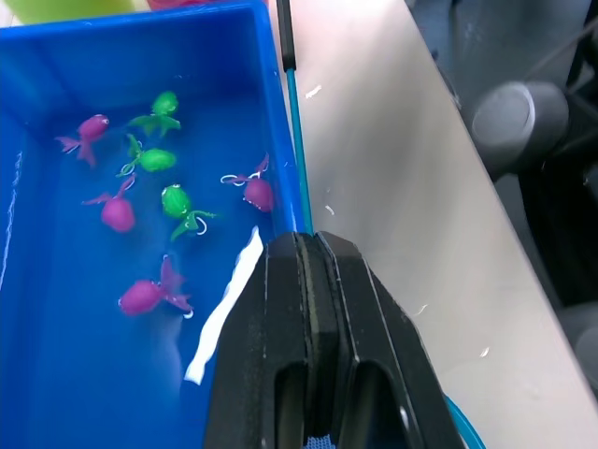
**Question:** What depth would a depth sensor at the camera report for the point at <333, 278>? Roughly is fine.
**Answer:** approximately 7cm

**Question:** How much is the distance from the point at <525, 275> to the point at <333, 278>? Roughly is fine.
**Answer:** approximately 23cm

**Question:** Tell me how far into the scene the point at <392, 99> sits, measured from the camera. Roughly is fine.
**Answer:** approximately 31cm

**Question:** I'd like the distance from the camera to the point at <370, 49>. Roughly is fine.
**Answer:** approximately 34cm

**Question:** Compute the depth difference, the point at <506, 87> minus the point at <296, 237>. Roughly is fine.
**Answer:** approximately 30cm

